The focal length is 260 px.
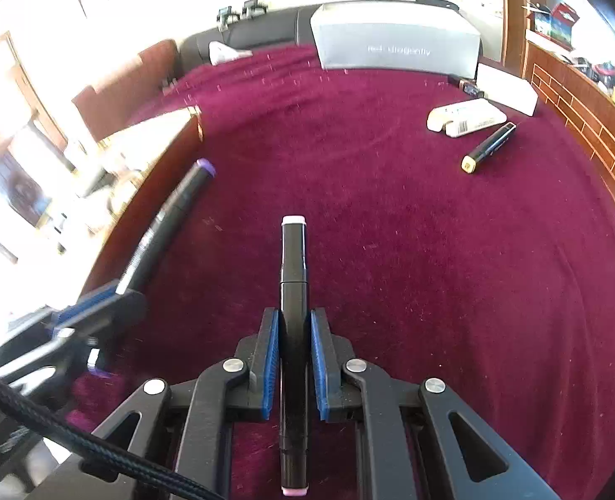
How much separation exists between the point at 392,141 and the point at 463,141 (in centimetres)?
8.2

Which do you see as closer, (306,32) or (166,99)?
(166,99)

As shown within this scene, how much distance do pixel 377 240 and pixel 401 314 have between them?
5.3 cm

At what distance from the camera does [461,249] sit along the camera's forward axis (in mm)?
155

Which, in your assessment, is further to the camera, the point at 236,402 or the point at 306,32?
the point at 306,32

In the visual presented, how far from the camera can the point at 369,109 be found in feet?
0.89

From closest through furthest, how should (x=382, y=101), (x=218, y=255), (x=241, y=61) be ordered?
1. (x=218, y=255)
2. (x=382, y=101)
3. (x=241, y=61)

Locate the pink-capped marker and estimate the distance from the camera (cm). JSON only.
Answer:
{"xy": [294, 262], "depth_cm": 12.4}

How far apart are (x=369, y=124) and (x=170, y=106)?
421 millimetres

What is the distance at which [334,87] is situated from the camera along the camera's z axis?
1.058ft

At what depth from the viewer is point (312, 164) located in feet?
0.74

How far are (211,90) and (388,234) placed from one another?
1.514 ft

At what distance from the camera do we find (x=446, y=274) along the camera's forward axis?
148 mm

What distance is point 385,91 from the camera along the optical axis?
29.8 centimetres

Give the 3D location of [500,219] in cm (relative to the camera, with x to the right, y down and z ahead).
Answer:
(15.4, -2.4, 16.2)

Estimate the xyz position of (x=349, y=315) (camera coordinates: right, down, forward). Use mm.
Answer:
(25, 38, 145)

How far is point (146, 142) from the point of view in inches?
10.26

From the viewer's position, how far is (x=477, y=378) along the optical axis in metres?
0.11
